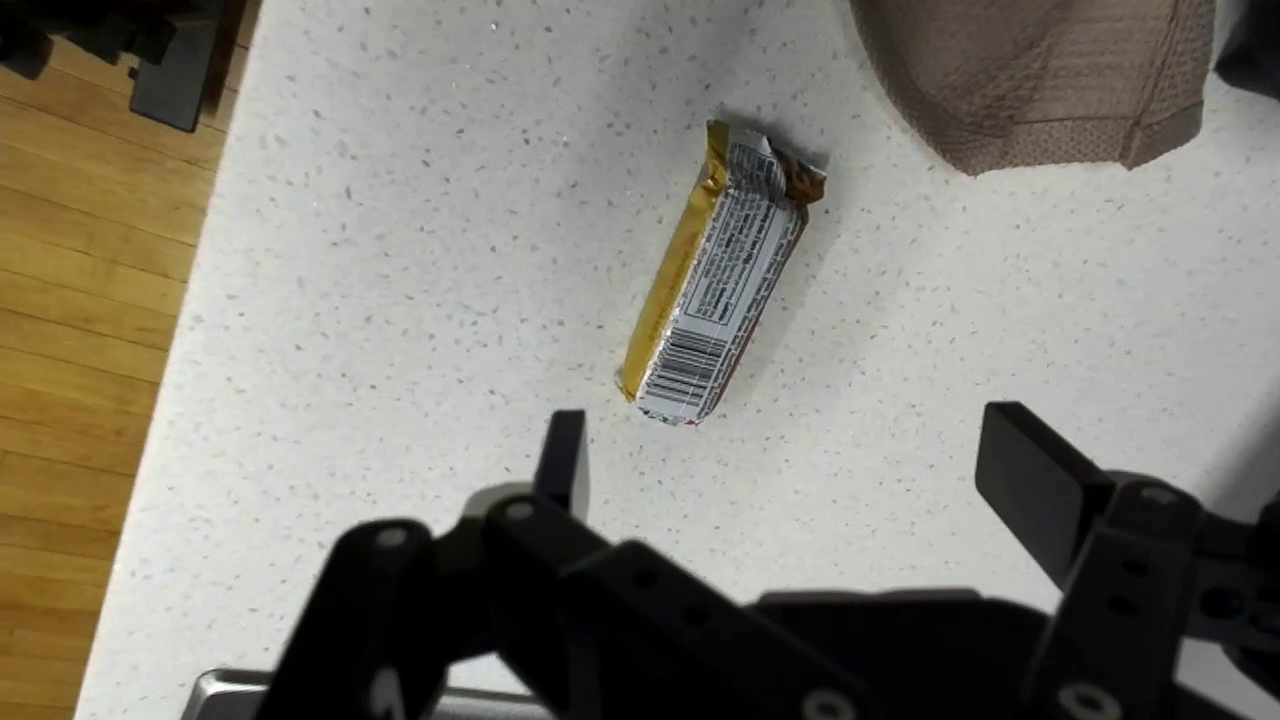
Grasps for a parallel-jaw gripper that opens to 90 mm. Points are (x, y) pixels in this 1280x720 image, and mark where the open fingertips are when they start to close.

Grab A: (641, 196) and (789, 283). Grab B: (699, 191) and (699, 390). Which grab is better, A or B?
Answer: A

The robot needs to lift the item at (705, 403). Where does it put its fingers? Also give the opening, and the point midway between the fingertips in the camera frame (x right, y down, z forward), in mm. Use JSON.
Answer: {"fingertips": [[637, 255], [770, 306]], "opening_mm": 65, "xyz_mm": [25, -29, 302]}

